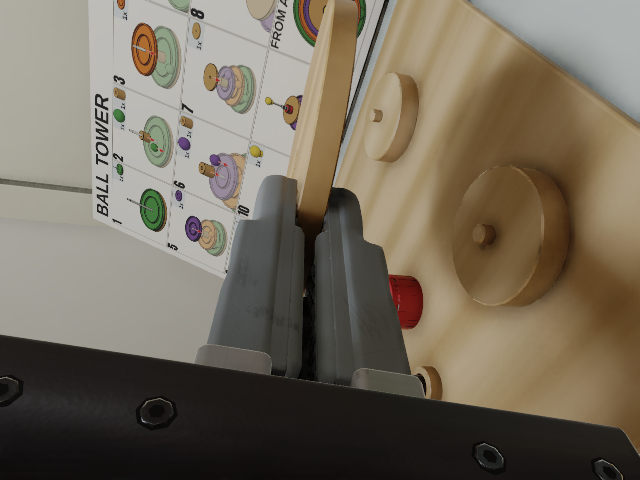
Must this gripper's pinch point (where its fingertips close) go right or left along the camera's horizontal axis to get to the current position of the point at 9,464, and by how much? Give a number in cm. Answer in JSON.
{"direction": "left", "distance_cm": 2.6}

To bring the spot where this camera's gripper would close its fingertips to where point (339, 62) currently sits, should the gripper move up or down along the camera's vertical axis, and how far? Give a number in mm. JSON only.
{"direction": "up", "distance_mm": 42}

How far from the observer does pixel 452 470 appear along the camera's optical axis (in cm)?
6.1

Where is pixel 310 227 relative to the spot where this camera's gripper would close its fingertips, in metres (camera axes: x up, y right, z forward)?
(-0.003, 0.003, -0.021)

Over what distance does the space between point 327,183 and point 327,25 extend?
0.187 ft

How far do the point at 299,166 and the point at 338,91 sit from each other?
1.29 inches

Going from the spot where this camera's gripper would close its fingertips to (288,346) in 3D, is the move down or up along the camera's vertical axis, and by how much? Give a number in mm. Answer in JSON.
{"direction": "down", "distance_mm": 25}

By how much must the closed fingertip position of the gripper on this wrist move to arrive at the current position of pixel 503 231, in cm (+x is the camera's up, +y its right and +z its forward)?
(-0.3, 8.6, 5.8)

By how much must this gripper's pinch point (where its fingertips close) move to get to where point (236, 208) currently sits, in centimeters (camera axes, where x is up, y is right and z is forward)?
(3.2, -9.5, 42.9)

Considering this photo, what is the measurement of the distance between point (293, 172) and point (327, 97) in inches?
2.58

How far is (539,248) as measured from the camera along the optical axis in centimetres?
19.0

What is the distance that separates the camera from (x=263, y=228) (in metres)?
0.116

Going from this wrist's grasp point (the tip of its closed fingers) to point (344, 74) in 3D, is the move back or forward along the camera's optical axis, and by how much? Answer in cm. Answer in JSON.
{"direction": "back", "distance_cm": 2.3}

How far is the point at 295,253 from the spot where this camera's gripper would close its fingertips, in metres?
0.042

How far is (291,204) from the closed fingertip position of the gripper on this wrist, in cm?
2.3

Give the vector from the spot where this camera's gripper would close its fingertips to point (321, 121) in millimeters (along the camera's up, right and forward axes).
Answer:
(25, 6, -26)

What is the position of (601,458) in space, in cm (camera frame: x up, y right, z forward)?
(-3.1, 4.0, 6.8)

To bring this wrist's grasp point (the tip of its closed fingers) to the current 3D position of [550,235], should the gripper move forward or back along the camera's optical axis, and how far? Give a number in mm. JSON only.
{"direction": "forward", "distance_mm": 37}

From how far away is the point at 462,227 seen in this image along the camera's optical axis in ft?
0.793

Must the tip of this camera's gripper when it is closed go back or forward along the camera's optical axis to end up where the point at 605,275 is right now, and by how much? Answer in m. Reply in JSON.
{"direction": "forward", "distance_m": 0.023}
